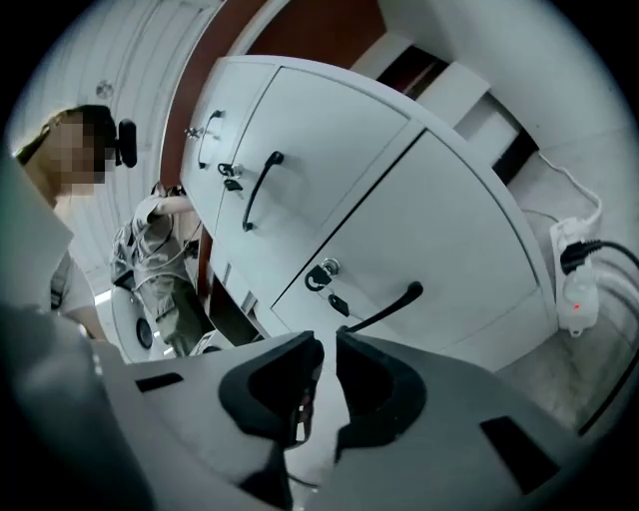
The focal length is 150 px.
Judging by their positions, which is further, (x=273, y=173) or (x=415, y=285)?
(x=273, y=173)

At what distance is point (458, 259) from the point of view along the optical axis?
0.099 m

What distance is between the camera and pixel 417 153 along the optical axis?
0.295ft

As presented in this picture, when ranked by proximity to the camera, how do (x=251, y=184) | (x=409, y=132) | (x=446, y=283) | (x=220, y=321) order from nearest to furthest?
(x=409, y=132)
(x=446, y=283)
(x=251, y=184)
(x=220, y=321)

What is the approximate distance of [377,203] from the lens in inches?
4.62

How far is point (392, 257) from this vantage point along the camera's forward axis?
126 millimetres

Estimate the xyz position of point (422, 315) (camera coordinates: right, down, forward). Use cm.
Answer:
(10.2, 5.8, 12.9)

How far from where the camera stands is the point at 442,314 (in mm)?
118

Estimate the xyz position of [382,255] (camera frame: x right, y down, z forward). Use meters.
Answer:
(0.056, -0.002, 0.130)

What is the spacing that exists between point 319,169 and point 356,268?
10.3cm

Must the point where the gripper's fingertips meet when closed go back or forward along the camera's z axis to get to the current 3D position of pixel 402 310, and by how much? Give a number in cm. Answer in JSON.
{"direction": "forward", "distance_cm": 3.1}

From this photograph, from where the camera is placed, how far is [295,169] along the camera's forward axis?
143 millimetres

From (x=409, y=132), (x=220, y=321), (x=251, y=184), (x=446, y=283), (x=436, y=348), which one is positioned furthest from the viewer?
(x=220, y=321)

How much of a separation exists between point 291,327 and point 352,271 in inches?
6.20

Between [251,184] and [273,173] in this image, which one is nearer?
[273,173]

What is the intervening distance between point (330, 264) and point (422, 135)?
141 millimetres

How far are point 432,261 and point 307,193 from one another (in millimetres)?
133

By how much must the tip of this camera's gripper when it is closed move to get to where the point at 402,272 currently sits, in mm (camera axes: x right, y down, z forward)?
(81, -40, 19)

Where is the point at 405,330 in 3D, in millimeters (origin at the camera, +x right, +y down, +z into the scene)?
(93, 80, 143)

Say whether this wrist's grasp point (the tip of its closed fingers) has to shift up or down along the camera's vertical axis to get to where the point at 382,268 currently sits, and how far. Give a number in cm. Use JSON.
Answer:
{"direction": "up", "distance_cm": 4.3}

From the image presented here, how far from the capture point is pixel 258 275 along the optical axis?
0.758ft

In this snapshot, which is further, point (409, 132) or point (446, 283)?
point (446, 283)

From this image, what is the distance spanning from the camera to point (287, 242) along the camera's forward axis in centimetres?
17.8

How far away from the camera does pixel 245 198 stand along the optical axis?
19.2 centimetres

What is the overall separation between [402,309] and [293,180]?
17.6cm

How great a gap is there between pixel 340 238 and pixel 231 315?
1196mm

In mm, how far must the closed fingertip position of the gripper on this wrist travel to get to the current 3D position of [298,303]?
103
